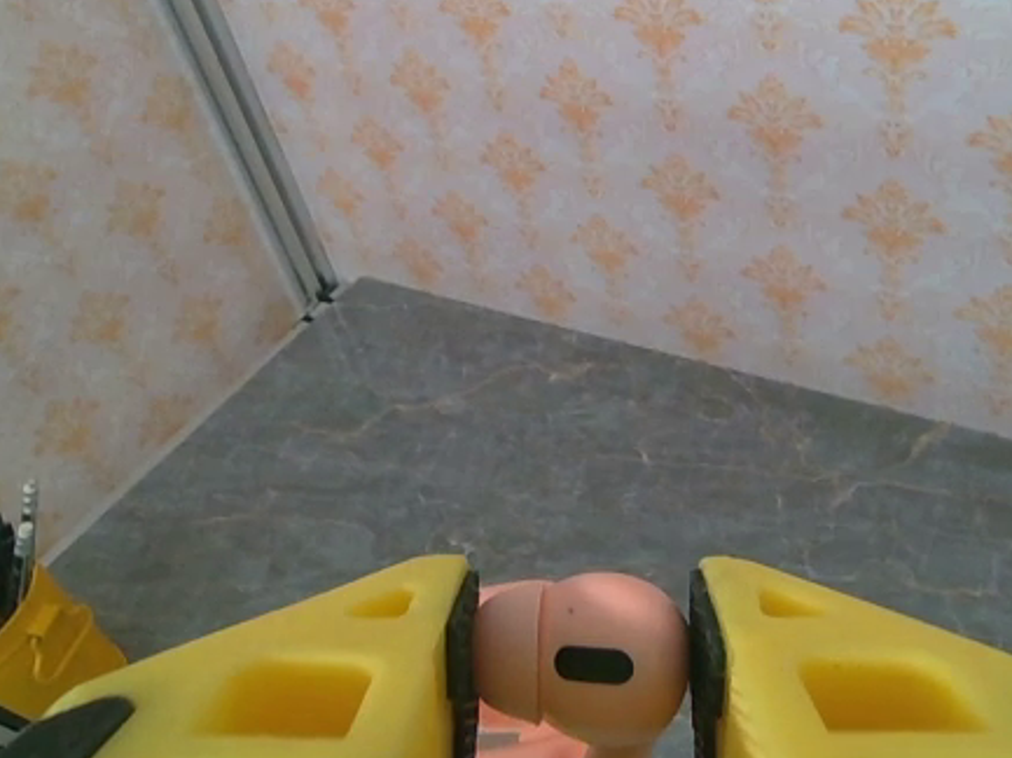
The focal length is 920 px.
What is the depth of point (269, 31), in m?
0.758
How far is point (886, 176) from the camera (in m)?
0.539
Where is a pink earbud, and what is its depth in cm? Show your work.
Position in the image: (580, 656)
Opposite edges: (524, 582), (653, 746)
Span in pixels = sqrt((653 - 524)**2 + (746 - 582)**2) = 209 px
Actual span ~ 2.0 cm
Depth = focal length * actual span / span in pixels = 920 * 2.0 / 209 = 8.8 cm
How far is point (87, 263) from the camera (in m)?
0.742
